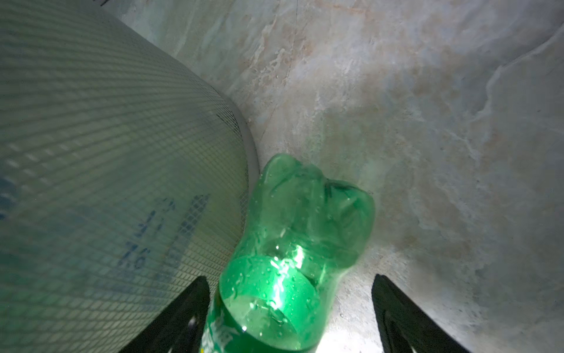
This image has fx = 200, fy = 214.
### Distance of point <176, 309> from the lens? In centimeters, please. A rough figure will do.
Approximately 7 cm.

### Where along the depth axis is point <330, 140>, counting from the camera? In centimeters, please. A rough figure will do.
Approximately 14 cm.

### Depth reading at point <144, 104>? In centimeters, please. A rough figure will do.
Approximately 9 cm.

